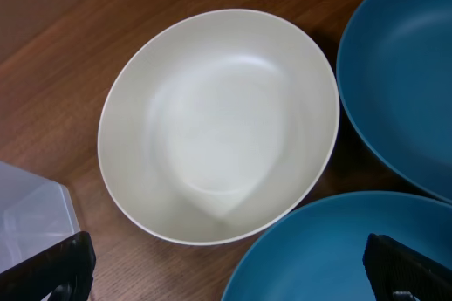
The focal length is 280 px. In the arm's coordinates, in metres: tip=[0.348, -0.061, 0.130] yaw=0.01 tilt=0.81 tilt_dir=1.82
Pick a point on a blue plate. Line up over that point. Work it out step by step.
Blue plate: at (302, 264)
Going straight down, the gripper lands at: (274, 246)
Error right in the picture ≈ 0.017 m
Error up in the picture ≈ -0.012 m
Picture right, in the arm's axes = (cos(yaw), sin(yaw)) = (cos(0.01), sin(0.01)) = (1.000, 0.010)
Picture up, in the arm's axes = (-sin(yaw), cos(yaw)) = (-0.010, 1.000)
Move = error right × picture right + error up × picture up = 0.017 × (1.000, 0.010) + (-0.012) × (-0.010, 1.000) = (0.017, -0.012) m
New position = tip + move = (0.348, -0.061) + (0.017, -0.012) = (0.365, -0.073) m
Length of the move = √(0.017² + (-0.012)²) = 0.021 m
Lined up to begin with (within 0.02 m)? 0.021 ≥ 0.02, so no
